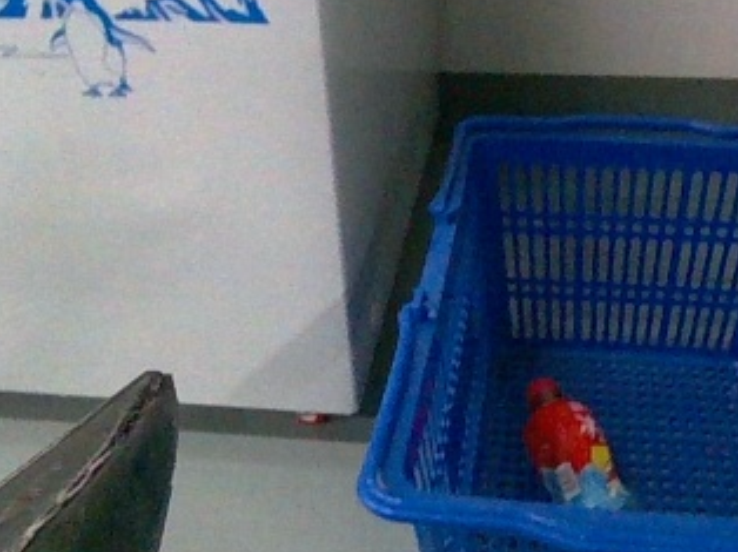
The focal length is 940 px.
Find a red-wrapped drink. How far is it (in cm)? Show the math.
Location: (567, 447)
Edge pixels: (536, 464), (599, 433)
Span in the image = sqrt((599 - 536)**2 + (464 - 433)**2) = 70 px
Physical span ~ 5.8 cm
Distance = focal length * physical span / span in the image = 940 * 5.8 / 70 = 77.9 cm
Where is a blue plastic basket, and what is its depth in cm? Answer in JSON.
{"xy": [678, 268], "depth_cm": 86.5}
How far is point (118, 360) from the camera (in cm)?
76.3
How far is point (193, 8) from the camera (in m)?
0.611
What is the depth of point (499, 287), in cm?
86.9
